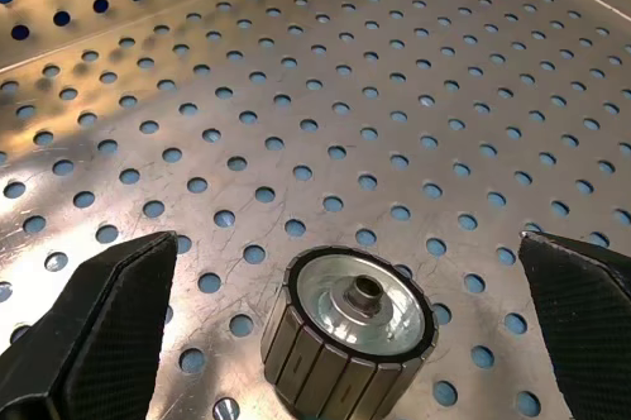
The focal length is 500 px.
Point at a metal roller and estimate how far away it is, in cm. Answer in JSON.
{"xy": [350, 330], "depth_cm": 10.2}
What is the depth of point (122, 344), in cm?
7.3
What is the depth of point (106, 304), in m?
0.071
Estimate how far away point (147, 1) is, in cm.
20.3
